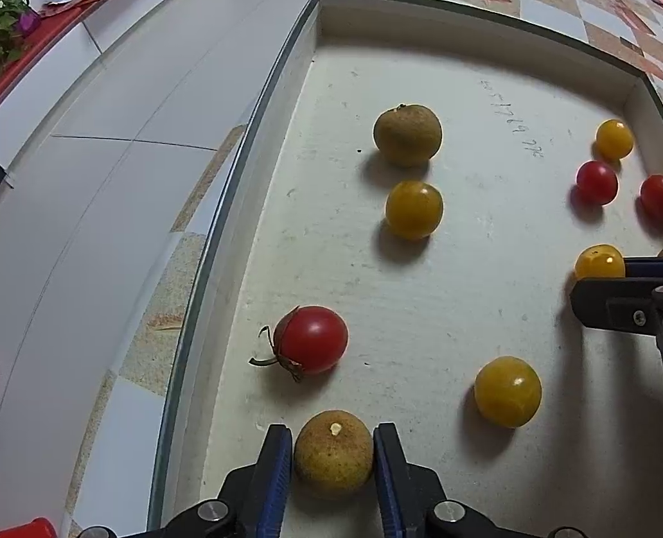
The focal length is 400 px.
How far from the camera would you say the spot at <517, 110> is? Give it in centimetres. No need to be exact. Digits only. 18
For this image, determine the depth of the tray floor located at <457, 294>. Give it in centimetres. No need to be exact. Digits only. 14
Does the photo show a brown speckled fruit? Yep
